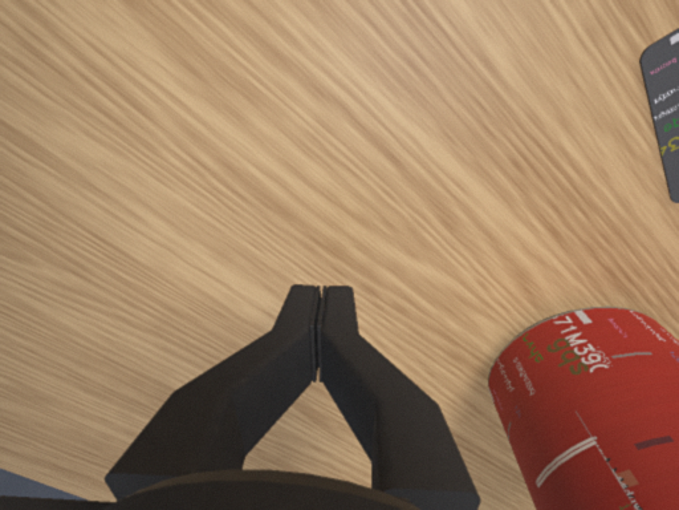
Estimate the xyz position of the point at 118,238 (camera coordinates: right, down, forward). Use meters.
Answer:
(-0.082, -0.006, 0.130)

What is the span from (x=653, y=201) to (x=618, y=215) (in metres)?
0.01

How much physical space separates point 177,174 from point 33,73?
4.6 centimetres

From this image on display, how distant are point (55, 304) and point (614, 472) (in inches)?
8.05

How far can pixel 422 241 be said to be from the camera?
12.7 cm

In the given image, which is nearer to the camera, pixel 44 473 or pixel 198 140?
pixel 198 140

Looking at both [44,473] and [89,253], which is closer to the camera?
[89,253]

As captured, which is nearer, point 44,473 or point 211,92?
point 211,92

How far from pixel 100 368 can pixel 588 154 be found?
0.715 feet

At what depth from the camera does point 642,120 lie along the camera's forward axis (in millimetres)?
105

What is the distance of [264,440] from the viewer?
193mm

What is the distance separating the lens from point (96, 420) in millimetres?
188

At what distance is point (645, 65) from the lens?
97 millimetres

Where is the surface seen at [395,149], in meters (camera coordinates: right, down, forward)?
(0.018, -0.033, 0.111)

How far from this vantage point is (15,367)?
0.552 feet

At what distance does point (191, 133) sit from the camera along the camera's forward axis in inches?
4.33

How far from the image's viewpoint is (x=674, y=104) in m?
0.10
